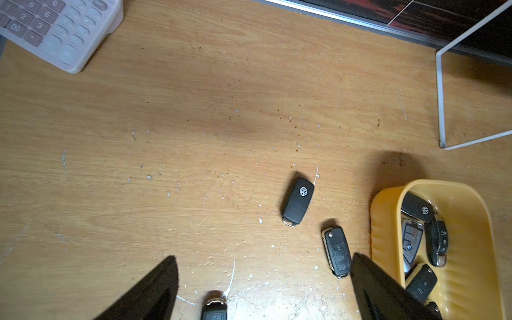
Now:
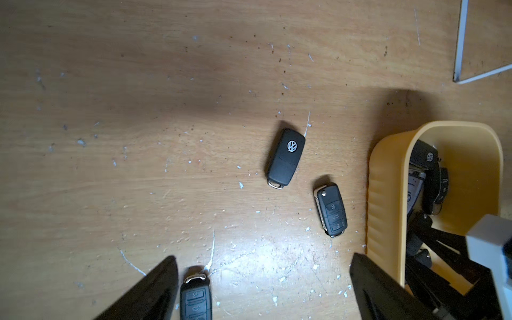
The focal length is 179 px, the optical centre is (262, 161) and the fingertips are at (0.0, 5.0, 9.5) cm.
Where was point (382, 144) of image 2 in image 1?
[379, 195]
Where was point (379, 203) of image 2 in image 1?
[380, 248]
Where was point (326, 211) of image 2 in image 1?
[333, 251]
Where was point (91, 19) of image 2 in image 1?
[172, 98]
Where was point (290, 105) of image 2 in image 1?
[303, 159]
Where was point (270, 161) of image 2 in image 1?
[285, 203]
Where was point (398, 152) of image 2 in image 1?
[392, 202]
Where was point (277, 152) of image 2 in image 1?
[291, 195]
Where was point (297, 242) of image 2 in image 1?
[306, 280]
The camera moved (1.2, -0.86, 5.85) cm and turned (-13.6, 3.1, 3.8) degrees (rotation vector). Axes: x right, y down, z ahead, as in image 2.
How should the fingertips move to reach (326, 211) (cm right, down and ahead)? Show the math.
Match in image 1: (333, 251)
Lens distortion: small, but non-square pixels can throw off triangulation
Estimated depth: about 23.2 cm
Right of the camera: about 8.3 cm
Down from the camera: about 6.1 cm
Offset = (right, down, depth) - fingertips = (8.3, 6.1, 23.2) - (0.0, 5.0, 9.5) = (8.3, 1.1, 13.7) cm
Would closing now pinch that exact spot? no
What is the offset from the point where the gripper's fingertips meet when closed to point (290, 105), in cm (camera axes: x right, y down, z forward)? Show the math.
Match in image 1: (303, 159)
Lens distortion: small
With the camera's turn undone = (303, 159) rotated by (13.6, -3.1, -3.8) degrees = (292, 113)
Disparity in y = 113 - 105 = 8 px, too small to triangulate
Estimated depth: about 23.0 cm
Right of the camera: about 3.7 cm
Down from the camera: about -6.7 cm
Offset = (right, down, depth) - fingertips = (3.7, -6.7, 23.0) - (0.0, 5.0, 9.5) = (3.7, -11.7, 13.5) cm
Would closing now pinch that exact spot? no
